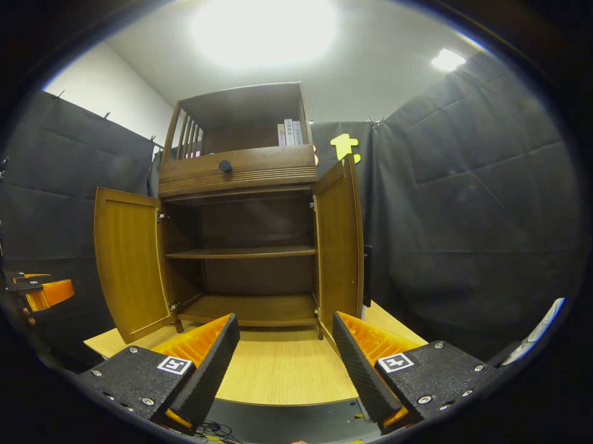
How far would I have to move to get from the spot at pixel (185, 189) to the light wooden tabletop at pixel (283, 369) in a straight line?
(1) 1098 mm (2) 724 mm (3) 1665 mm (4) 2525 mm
2
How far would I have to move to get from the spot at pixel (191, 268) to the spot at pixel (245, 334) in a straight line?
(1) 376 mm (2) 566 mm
1
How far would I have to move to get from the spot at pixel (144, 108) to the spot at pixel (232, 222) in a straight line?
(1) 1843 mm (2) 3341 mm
1
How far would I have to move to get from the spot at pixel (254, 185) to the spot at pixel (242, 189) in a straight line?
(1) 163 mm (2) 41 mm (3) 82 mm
2
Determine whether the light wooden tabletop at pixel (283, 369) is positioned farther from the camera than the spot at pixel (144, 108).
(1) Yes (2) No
2
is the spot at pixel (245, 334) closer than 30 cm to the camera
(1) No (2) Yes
1
